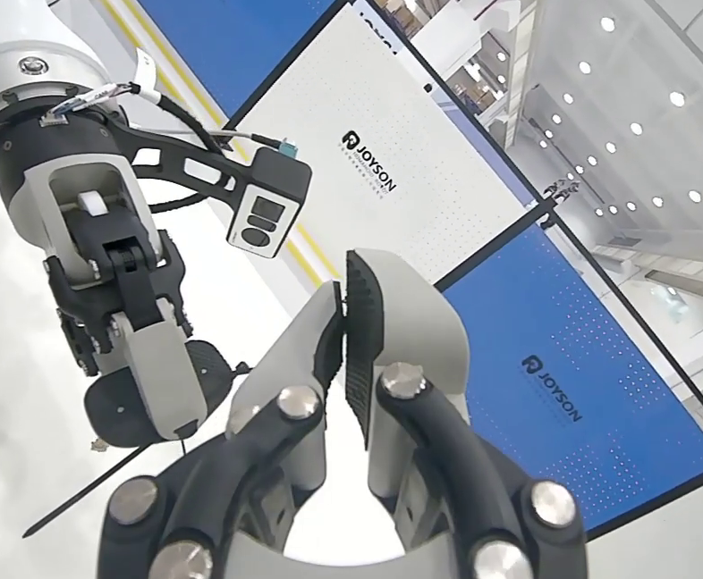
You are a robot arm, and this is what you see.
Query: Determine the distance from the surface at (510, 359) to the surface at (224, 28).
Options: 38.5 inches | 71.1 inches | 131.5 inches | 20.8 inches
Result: 71.1 inches
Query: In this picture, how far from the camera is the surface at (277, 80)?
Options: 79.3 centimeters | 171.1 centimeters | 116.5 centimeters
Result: 171.1 centimeters
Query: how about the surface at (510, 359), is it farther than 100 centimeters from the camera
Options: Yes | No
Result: Yes
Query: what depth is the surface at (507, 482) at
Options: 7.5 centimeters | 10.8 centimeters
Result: 7.5 centimeters
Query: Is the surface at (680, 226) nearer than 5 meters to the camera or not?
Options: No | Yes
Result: No
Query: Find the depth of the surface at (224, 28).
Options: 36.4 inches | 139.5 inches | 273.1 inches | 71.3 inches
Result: 71.3 inches
